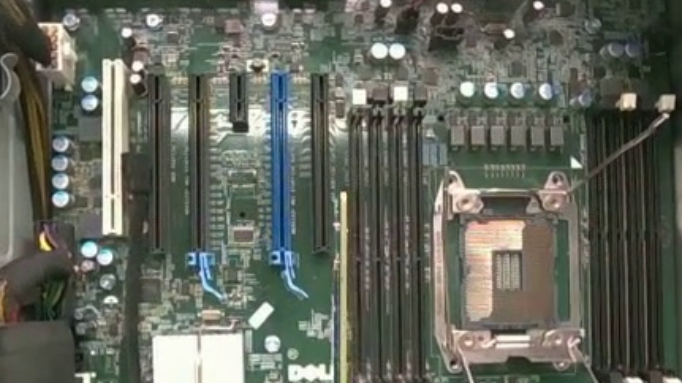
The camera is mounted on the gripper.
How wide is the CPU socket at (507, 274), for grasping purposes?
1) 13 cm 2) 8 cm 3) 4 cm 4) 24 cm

2)

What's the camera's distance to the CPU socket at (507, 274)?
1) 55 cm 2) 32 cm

2)

